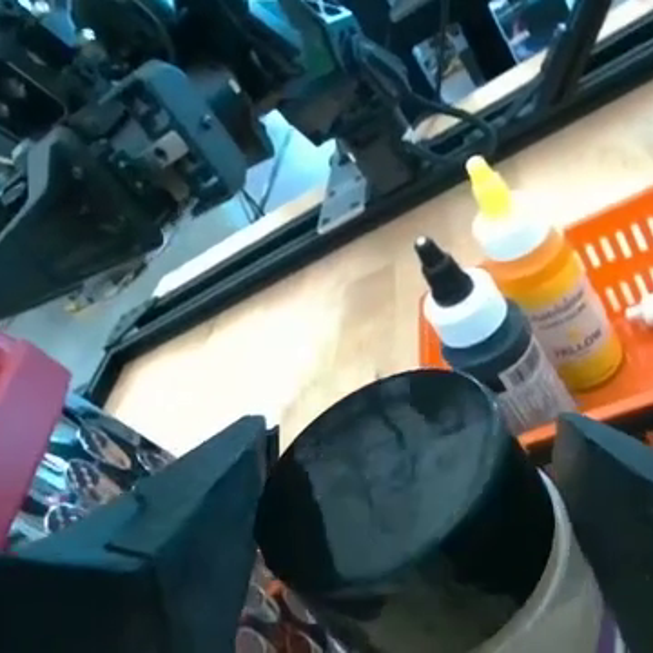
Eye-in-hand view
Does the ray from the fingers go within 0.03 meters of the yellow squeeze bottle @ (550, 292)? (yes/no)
No
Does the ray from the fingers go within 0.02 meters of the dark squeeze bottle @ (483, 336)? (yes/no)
No
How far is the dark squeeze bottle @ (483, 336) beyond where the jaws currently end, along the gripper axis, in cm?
The dark squeeze bottle @ (483, 336) is 9.8 centimeters ahead.
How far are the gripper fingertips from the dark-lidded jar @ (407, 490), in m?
About 0.024 meters.
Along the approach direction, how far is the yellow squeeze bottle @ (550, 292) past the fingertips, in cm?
It's 13.0 centimeters.
